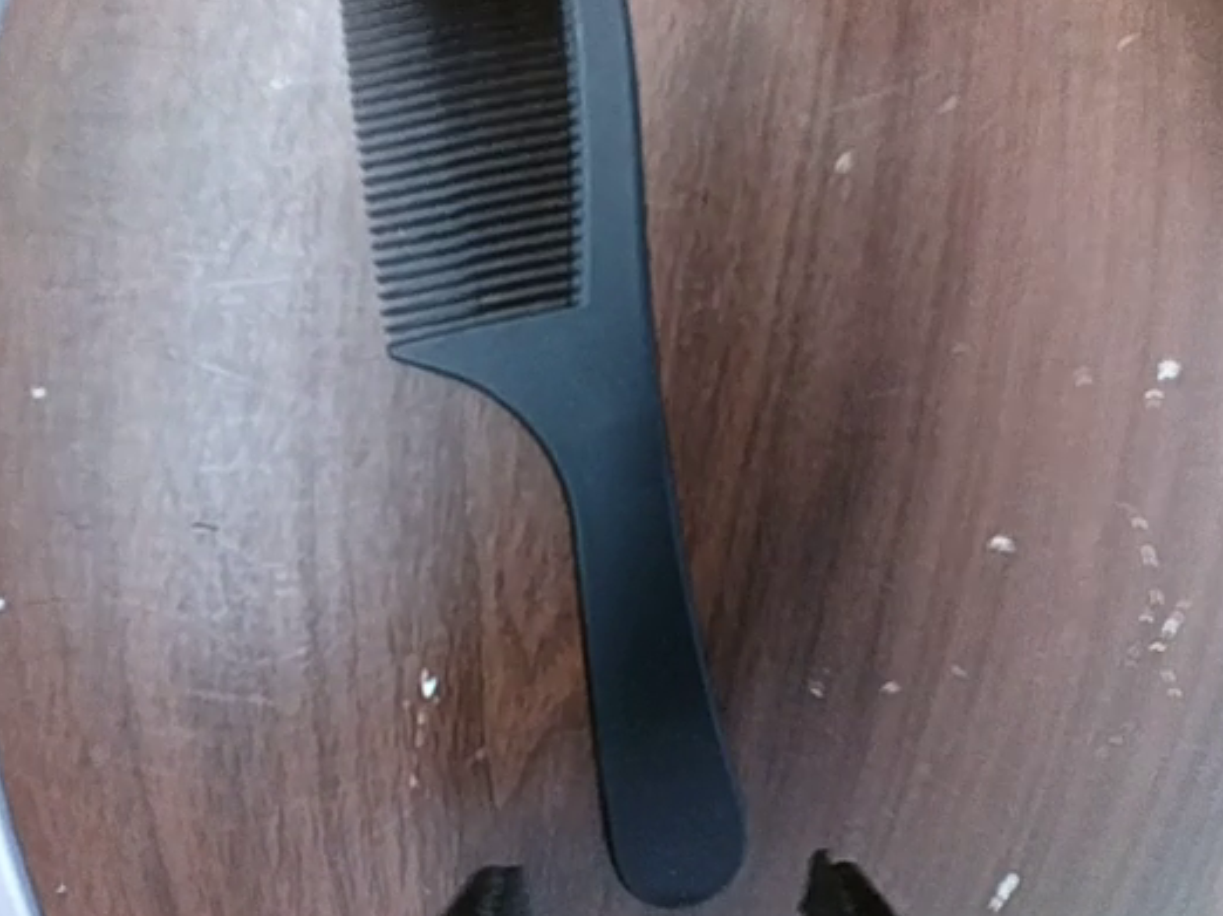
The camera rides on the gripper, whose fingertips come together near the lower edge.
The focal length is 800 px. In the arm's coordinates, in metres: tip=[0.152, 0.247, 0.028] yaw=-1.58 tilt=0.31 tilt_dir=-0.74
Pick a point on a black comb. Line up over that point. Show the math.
Black comb: pixel (488, 36)
Spot straight below the gripper: (636, 819)
Error right in the picture ≈ -0.016 m
Error up in the picture ≈ 0.109 m
Picture right, in the arm's axes = (cos(yaw), sin(yaw)) = (cos(-1.58), sin(-1.58)) = (-0.009, -1.000)
Picture up, in the arm's axes = (-sin(yaw), cos(yaw)) = (1.000, -0.009)
Move = error right * picture right + error up * picture up = -0.016 * (-0.009, -1.000) + 0.109 * (1.000, -0.009) = (0.109, 0.015) m
Target = tip + move = (0.152, 0.247) + (0.109, 0.015) = (0.261, 0.262) m
Length of the move = sqrt(0.109^2 + 0.015^2) = 0.110 m
Lined up before the move (within 0.02 m)? 0.110 >= 0.02, so no
